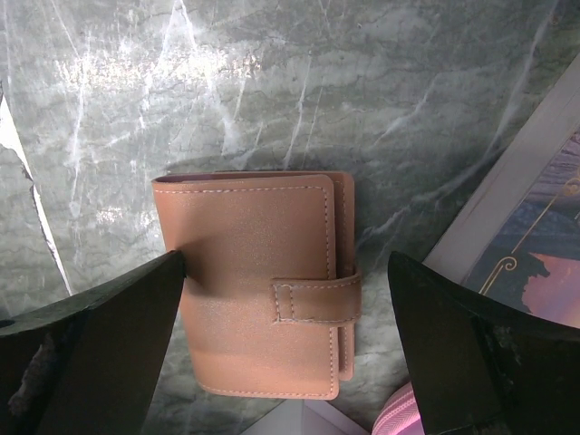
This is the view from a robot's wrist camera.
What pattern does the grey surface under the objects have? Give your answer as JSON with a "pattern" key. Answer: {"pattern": "marbled, with pale veins"}
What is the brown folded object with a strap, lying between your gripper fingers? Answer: A wallet
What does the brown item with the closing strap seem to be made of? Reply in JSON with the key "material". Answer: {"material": "leather or faux leather"}
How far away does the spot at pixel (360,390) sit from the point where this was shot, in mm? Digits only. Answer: 192
